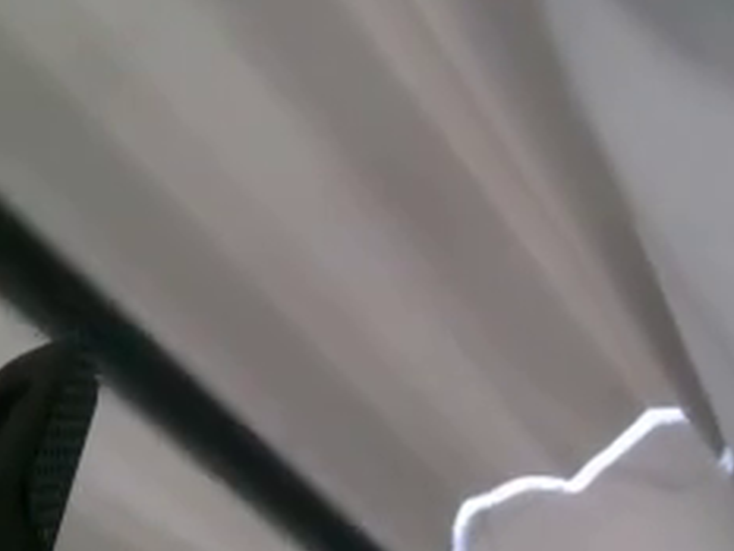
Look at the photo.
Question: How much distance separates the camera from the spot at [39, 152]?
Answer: About 89.1 centimeters

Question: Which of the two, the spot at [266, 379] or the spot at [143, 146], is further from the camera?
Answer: The spot at [266, 379]

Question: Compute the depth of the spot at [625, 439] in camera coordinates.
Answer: About 130.1 centimeters

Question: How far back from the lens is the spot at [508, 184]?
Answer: About 103.3 centimeters

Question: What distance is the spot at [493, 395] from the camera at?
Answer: About 120.1 centimeters

